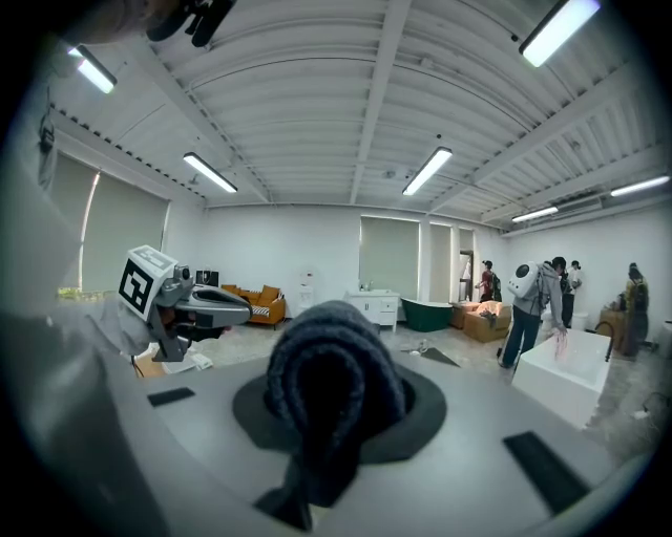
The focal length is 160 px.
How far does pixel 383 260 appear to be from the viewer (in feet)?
11.65

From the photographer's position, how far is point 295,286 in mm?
3313

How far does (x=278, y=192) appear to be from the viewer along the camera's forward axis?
3.08m

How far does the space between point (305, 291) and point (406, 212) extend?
9.689ft

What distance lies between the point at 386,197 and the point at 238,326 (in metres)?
4.05

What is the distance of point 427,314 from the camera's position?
9.361 feet

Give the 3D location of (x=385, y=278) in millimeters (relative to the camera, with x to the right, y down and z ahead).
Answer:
(969, 247, 3545)

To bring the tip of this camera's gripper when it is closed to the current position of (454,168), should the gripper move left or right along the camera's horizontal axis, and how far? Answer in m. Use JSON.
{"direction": "right", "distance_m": 1.728}

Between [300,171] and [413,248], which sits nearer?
[300,171]

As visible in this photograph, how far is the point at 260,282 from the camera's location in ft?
10.70

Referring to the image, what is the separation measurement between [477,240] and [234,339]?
5909 mm

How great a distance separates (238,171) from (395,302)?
3560 mm

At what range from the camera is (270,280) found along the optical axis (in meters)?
3.28

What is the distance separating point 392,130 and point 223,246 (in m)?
3.98

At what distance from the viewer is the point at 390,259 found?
356.5cm

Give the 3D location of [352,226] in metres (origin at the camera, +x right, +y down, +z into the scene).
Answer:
(0.197, -0.922, 3.434)

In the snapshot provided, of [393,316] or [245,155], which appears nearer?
[245,155]

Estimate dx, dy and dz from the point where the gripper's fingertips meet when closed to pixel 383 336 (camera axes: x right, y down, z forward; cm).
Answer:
(74.6, 120.3, 262.1)

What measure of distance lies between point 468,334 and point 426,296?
1260mm

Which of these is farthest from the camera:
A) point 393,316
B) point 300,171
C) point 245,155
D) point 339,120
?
point 393,316

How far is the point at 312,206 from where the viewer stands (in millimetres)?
3370

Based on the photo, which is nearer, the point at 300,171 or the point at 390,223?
the point at 300,171

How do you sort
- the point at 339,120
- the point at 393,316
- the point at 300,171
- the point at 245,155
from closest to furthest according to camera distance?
the point at 339,120 → the point at 245,155 → the point at 300,171 → the point at 393,316

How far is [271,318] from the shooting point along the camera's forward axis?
269.7 centimetres

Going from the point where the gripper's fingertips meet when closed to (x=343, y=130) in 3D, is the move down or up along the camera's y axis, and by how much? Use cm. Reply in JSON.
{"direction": "up", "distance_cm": 167.2}

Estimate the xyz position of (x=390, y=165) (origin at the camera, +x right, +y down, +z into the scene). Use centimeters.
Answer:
(63.2, -139.2, 188.9)

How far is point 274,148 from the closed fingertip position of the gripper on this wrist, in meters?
2.58
